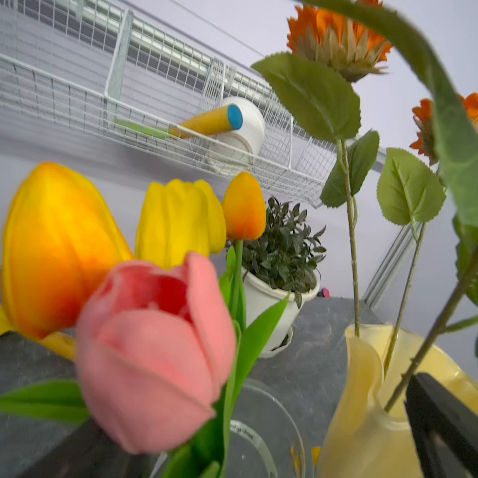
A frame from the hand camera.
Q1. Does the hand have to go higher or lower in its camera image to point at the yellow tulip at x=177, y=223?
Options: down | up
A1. up

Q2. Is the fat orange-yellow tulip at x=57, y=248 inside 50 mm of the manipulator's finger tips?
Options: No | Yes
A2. No

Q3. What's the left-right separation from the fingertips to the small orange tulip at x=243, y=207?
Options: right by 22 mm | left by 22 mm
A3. left by 22 mm

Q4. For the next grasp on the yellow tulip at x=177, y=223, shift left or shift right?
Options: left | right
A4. left

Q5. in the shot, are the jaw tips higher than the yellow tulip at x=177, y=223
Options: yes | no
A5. no

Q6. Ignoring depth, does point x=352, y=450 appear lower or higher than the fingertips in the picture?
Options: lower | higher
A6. lower

